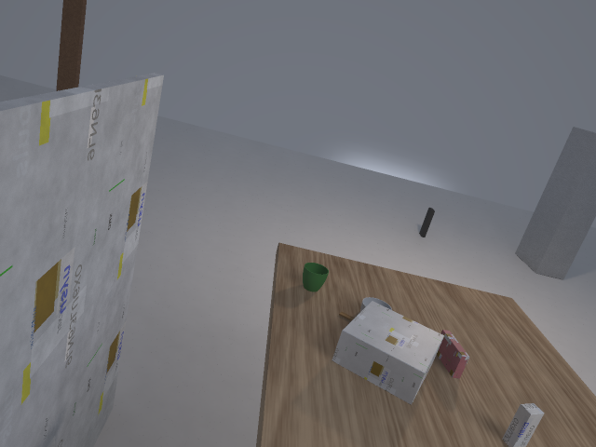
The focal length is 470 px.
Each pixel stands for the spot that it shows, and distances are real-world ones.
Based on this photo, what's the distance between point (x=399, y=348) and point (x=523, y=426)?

19.8 cm

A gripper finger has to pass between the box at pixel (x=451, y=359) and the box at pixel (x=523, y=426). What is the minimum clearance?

12.8 cm

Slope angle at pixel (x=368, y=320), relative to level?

0 deg

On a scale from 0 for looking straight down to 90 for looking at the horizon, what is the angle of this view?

70 deg

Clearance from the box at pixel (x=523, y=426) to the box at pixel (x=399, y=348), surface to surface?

13.3 cm

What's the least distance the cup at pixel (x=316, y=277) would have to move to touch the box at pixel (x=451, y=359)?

24.3 cm

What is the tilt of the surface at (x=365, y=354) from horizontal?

90 deg

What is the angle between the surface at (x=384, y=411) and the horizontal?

0 deg

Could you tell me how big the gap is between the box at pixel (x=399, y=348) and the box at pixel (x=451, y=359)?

2.2 cm

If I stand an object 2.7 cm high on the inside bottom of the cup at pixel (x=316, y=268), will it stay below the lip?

yes

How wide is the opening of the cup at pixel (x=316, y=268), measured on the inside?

4.9 cm

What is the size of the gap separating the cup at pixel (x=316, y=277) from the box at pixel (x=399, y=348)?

12.3 cm

